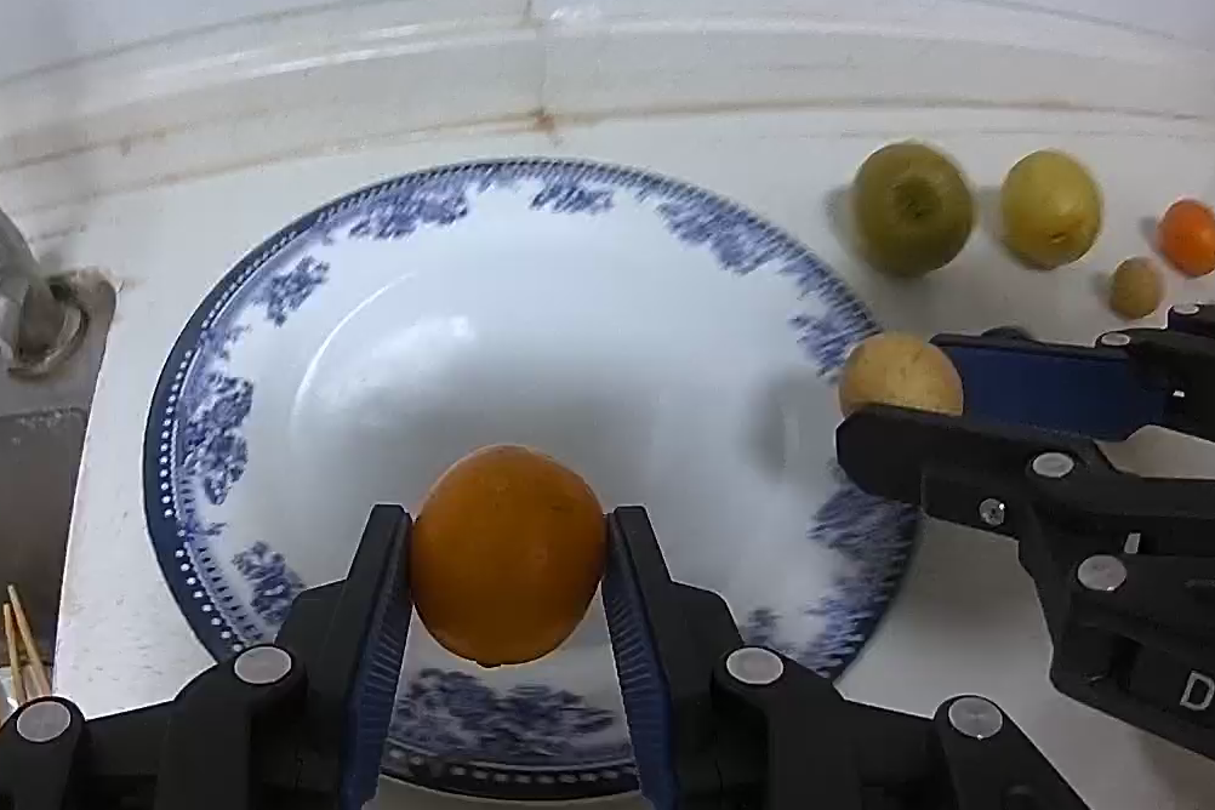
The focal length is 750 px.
Hauling the orange at (505,545) over to the tan round fruit at (889,370), which side of the orange at (505,545) is the trailing side, left or right? Format: JSON
=> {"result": "left"}
Rotating the image by a half turn, which half holds the tan round fruit at (889,370), right or left? Format: JSON
=> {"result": "left"}
